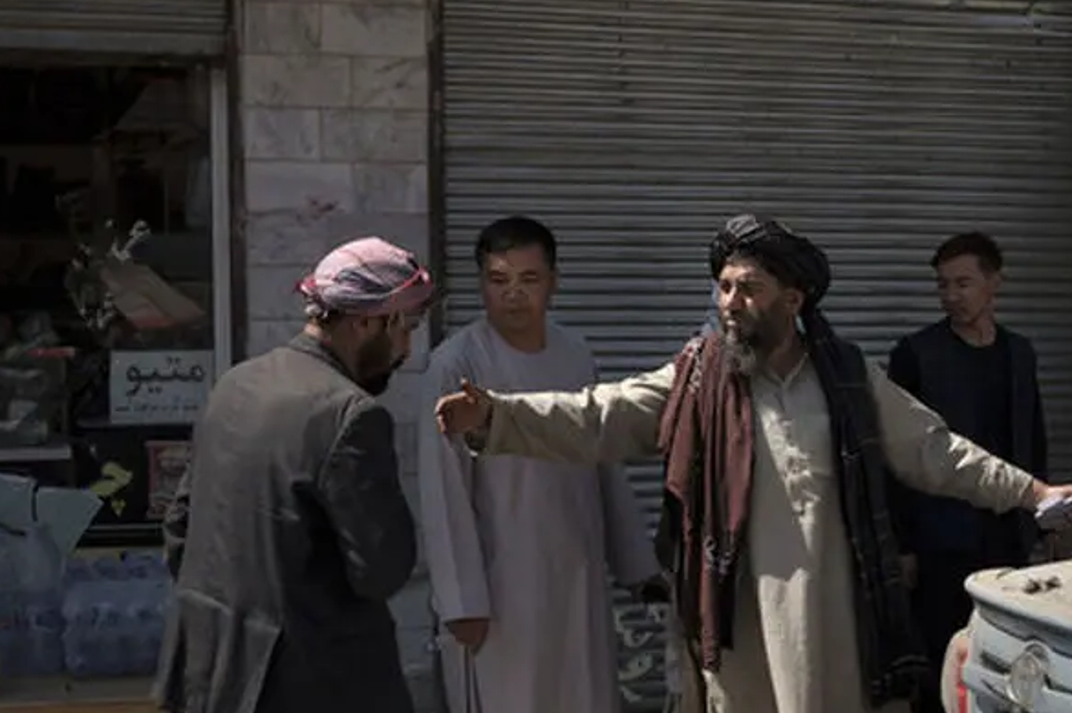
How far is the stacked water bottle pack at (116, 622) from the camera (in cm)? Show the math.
Opposite edges: (115, 553), (115, 677)
Physical size ≈ 30.4 cm
Size in pixels = 677 - 553 = 124 px
Focal length ≈ 2170 px
Distance = focal length × physical size / size in pixels = 2170 × 30.4 / 124 = 532.0 cm
